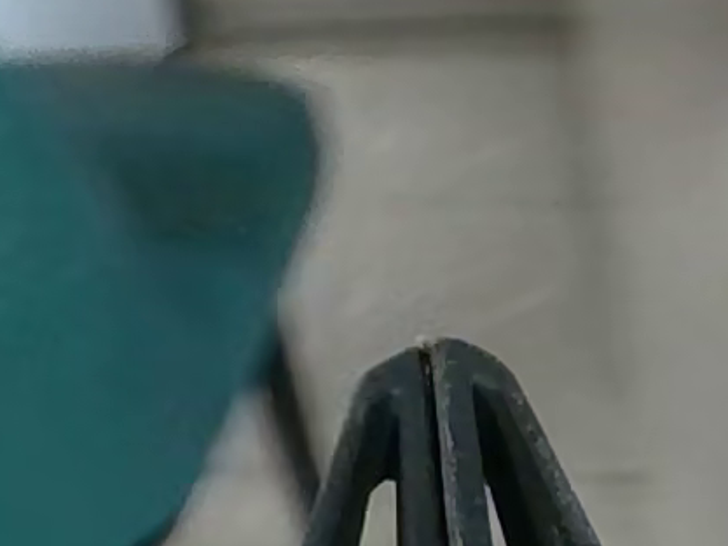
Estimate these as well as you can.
farther from lens, pixel <397, 293> or pixel <126, 18>	pixel <126, 18>
range to pixel <501, 159>	1.88 meters
straight-line distance pixel <126, 18> to pixel <274, 6>	0.30 meters
closer to camera (pixel <274, 6> vs pixel <2, 278>)	pixel <2, 278>
dist pixel <386, 27> to pixel <501, 159>	0.57 meters
range to pixel <423, 13>	2.30 meters
pixel <386, 27> camera range	2.33 meters
